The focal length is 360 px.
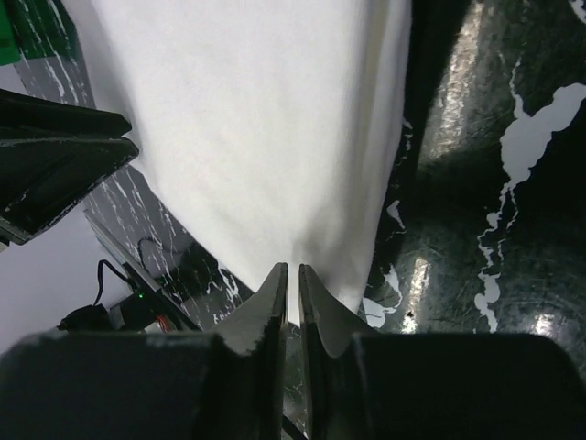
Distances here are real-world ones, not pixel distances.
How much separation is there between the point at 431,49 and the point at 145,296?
623 mm

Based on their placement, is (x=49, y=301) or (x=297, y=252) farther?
(x=49, y=301)

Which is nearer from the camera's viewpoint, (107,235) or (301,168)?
(301,168)

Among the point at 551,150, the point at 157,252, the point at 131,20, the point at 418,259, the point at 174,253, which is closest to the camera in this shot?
the point at 551,150

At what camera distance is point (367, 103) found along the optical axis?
0.105 m

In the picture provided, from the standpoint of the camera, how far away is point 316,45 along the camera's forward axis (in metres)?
0.106

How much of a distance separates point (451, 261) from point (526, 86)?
61 millimetres

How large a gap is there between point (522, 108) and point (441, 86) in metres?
0.022

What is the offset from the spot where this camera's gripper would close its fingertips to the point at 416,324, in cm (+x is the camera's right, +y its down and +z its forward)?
(5.4, 2.4, 0.6)

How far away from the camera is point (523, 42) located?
0.081m

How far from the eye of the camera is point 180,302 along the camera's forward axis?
49.3cm

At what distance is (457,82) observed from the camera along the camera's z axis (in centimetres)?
9.6

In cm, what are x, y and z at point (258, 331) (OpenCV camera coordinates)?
(-0.8, 2.4, 7.9)

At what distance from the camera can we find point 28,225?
8.27 inches

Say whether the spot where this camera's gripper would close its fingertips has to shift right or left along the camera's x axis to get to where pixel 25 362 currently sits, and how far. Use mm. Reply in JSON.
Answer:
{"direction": "left", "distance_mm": 23}

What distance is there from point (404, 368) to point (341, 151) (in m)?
0.091

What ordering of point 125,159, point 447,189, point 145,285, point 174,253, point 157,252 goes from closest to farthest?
point 447,189, point 125,159, point 174,253, point 157,252, point 145,285

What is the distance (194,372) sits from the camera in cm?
3.6

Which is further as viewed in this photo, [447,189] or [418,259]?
[418,259]

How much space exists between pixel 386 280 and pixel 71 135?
0.624 ft

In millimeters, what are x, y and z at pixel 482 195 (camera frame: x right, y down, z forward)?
(55, -8, 106)

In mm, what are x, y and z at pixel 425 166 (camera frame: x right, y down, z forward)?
(41, -18, 115)

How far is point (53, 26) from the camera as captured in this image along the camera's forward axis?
321mm

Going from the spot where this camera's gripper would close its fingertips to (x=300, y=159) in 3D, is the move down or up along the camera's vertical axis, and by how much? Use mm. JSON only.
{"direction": "up", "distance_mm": 44}

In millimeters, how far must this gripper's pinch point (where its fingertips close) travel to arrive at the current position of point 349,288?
26

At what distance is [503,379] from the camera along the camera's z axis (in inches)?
1.24
